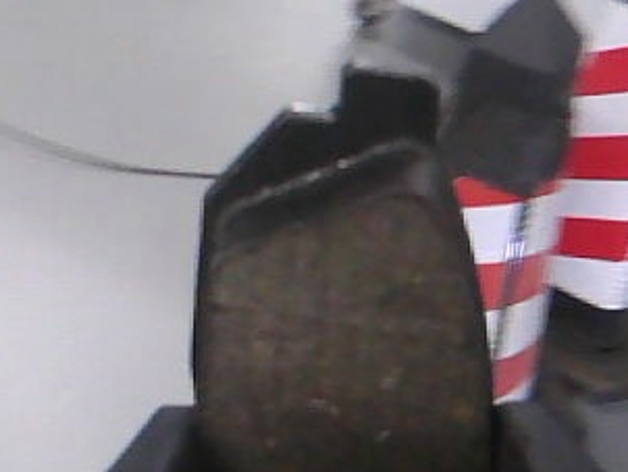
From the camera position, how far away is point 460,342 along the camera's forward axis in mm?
125

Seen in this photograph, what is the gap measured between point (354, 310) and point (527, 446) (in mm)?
26

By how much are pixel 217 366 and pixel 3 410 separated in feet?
4.177

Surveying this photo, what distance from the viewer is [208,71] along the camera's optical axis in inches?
76.09

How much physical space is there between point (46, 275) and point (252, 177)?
141.7 centimetres

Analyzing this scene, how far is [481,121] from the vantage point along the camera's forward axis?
3.086 feet

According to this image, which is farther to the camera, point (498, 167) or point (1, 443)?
point (1, 443)

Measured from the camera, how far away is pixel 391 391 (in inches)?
4.94

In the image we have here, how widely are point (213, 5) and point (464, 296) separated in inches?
81.17

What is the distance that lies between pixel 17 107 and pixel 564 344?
1017 mm

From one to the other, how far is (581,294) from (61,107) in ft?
3.146

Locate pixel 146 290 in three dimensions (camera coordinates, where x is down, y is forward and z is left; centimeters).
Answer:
(7.9, 149.6, 24.3)

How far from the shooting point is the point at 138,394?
1.360 m

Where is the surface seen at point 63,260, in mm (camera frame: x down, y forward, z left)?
(37, 1528, 370)

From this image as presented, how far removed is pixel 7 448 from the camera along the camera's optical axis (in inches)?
50.52

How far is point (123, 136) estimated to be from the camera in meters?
1.767

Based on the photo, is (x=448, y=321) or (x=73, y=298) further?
(x=73, y=298)

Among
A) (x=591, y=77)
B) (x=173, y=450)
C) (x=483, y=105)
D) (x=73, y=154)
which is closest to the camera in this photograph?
(x=173, y=450)

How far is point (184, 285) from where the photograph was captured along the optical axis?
59.59 inches

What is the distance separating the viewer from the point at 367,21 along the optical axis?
2.088 metres

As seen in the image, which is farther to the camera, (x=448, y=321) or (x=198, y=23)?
(x=198, y=23)

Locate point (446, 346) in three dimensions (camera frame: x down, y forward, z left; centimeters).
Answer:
(1.4, 12.5, -1.6)

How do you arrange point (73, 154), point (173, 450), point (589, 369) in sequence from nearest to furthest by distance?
point (173, 450) < point (589, 369) < point (73, 154)
